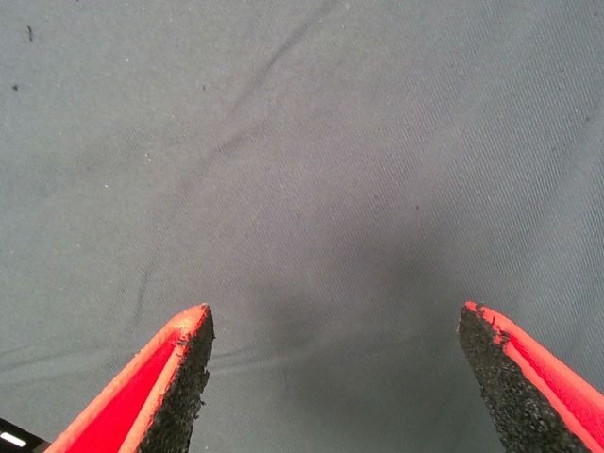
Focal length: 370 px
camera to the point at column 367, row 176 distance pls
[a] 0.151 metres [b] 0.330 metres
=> a
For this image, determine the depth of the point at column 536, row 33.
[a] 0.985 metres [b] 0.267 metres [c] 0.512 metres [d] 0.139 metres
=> d
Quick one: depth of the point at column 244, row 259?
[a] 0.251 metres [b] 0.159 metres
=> b
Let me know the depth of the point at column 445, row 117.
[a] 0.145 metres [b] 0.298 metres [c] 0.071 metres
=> a
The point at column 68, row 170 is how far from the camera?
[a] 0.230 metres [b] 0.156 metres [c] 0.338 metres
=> b
